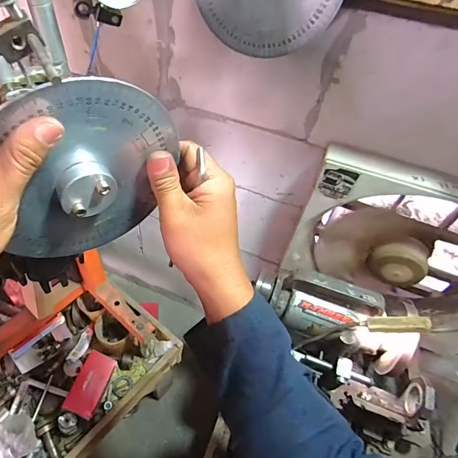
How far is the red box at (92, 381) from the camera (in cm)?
75.9
